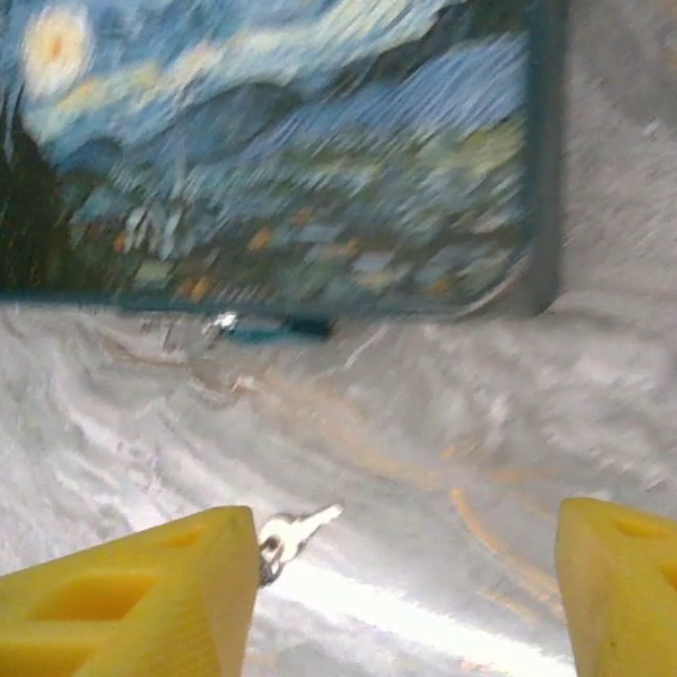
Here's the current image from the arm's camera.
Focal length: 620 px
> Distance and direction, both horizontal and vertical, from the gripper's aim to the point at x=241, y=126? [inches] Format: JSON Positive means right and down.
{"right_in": -1.3, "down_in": -2.0}
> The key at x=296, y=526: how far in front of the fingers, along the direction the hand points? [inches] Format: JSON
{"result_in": 3.1}
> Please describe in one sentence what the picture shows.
Two yellow gripper fingers are positioned above a grey, marble-patterned surface on which a silver key lies near a dark-edged, rounded-corner item decorated with a painting resembling Van Gogh's The Starry Night.
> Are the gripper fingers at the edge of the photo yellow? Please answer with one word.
Yes
